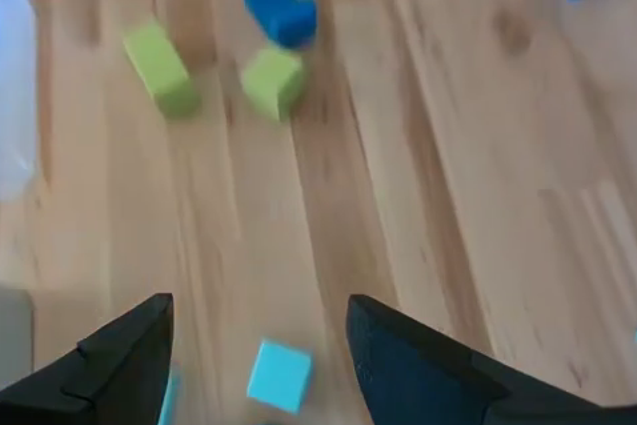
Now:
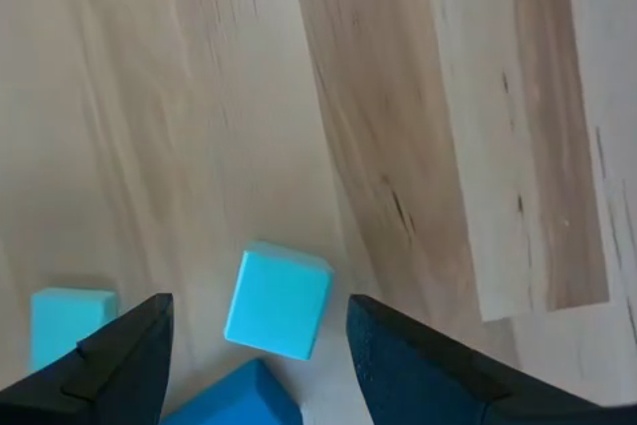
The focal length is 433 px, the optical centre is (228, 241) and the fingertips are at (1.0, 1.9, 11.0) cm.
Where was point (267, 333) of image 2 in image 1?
[272, 394]
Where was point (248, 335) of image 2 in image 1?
[261, 393]
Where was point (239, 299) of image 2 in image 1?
[257, 370]
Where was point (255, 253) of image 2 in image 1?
[268, 344]
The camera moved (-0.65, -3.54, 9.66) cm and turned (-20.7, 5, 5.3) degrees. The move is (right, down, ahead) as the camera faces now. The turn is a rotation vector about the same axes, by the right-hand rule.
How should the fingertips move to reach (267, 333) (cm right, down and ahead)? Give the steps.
In image 1: (272, 394)
Lens distortion: small
With the camera's turn undone = (272, 394) rotated by (20.7, -5, -5.3) degrees = (238, 229)
Disparity in y = 229 - 333 = -104 px
Pixels from centre = 229 - 241 = -12 px
Depth = (focal length * move down - pixels from centre * move ahead) / disparity = (433 * (-3.54) - (-12) * 9.66) / (-104) = (-1532.82 - (-115.92)) / (-104) = -1416.9 / (-104) = 13.6 cm
Right of the camera = (x - centre x) * depth / focal length = (267 - 228) * 13.6 / 433 = 1.2 cm
Down from the camera = (y - centre y) * depth / focal length = (333 - 241) * 13.6 / 433 = 2.9 cm
Offset = (right, down, depth) - fingertips = (1.2, 2.9, 13.6) - (1.0, 1.9, 11.0) = (0.2, 1.0, 2.6) cm
Would closing now pinch that exact spot? no
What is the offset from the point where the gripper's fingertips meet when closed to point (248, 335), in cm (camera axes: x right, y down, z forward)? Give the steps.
In image 1: (261, 393)
Lens distortion: small
With the camera's turn undone = (261, 393) rotated by (20.7, -5, -5.3) degrees = (228, 229)
Disparity in y = 229 - 335 = -106 px
Pixels from centre = 229 - 241 = -12 px
Depth = (focal length * move down - pixels from centre * move ahead) / disparity = (433 * (-3.54) - (-12) * 9.66) / (-106) = (-1532.82 - (-115.92)) / (-106) = -1416.9 / (-106) = 13.4 cm
Right of the camera = (x - centre x) * depth / focal length = (248 - 228) * 13.4 / 433 = 0.6 cm
Down from the camera = (y - centre y) * depth / focal length = (335 - 241) * 13.4 / 433 = 2.9 cm
Offset = (right, down, depth) - fingertips = (0.6, 2.9, 13.4) - (1.0, 1.9, 11.0) = (-0.4, 1.0, 2.4) cm
Would closing now pinch that exact spot? no
